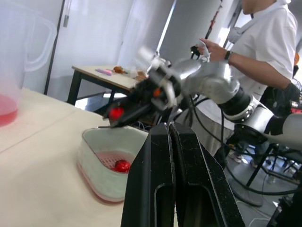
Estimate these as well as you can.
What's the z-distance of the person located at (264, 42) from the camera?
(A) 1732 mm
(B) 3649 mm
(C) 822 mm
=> (C) 822 mm
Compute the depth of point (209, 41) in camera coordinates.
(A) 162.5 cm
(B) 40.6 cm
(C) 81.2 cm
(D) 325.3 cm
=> (C) 81.2 cm
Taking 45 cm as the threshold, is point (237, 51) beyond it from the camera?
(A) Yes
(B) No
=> (A) Yes
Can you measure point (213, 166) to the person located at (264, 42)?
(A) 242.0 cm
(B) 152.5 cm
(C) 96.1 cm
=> (C) 96.1 cm
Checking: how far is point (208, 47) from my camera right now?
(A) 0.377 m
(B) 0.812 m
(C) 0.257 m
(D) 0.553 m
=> (B) 0.812 m
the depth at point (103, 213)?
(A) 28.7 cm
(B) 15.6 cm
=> (A) 28.7 cm
